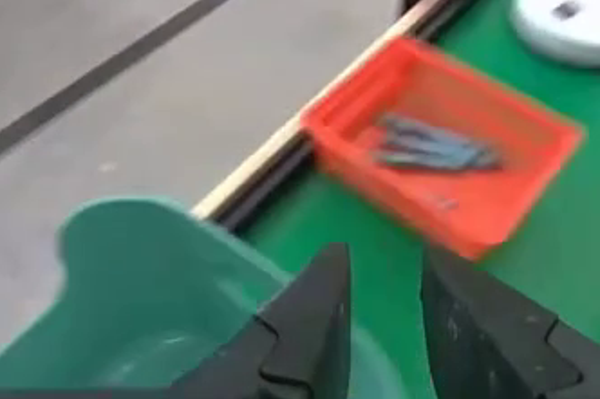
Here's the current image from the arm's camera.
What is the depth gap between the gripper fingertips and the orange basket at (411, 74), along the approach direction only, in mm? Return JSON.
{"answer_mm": 343}
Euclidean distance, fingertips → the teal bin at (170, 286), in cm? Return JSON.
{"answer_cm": 23.8}
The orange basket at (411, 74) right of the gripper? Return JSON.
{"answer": true}
